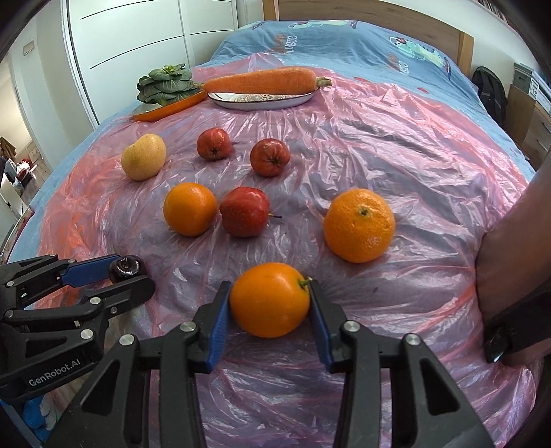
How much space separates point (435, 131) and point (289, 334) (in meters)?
0.30

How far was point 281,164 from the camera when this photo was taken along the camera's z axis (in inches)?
6.31

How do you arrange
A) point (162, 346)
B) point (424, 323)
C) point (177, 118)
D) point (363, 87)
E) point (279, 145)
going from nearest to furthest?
point (162, 346), point (424, 323), point (279, 145), point (177, 118), point (363, 87)

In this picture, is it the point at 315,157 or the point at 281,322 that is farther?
the point at 315,157

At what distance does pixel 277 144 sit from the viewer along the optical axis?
15.7 cm

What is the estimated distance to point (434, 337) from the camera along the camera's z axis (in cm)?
8.1

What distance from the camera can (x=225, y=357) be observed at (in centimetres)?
9.3

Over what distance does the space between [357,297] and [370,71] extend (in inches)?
28.42

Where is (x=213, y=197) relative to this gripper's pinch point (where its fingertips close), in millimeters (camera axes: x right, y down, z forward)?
(-40, -60, 13)

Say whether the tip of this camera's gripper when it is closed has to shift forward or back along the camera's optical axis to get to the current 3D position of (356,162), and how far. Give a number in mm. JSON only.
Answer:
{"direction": "forward", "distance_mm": 29}

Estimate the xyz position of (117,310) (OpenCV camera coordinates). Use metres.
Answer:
(-0.087, 0.045, 0.093)

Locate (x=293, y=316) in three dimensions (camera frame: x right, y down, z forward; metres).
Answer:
(0.011, 0.039, 0.091)

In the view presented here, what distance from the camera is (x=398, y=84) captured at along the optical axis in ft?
1.30

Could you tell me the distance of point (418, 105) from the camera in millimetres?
249

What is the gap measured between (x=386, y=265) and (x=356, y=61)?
0.88 meters

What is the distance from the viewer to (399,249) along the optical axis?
0.12 meters

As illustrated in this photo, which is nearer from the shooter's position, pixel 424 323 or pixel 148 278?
pixel 424 323

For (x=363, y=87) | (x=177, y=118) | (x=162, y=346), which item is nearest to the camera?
(x=162, y=346)

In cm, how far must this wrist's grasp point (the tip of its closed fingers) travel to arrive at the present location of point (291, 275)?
3.6

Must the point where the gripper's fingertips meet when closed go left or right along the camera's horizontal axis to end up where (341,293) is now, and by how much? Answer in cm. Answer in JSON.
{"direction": "right", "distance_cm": 3.8}

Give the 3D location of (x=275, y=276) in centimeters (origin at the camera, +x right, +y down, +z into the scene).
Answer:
(0.3, 2.1, 9.6)

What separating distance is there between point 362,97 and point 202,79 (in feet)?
1.17

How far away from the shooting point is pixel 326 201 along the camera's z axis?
14.3 cm

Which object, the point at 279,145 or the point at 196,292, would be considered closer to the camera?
the point at 196,292

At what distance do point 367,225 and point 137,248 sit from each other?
0.15 meters

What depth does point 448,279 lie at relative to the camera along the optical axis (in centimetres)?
10.1

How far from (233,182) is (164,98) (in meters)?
0.30
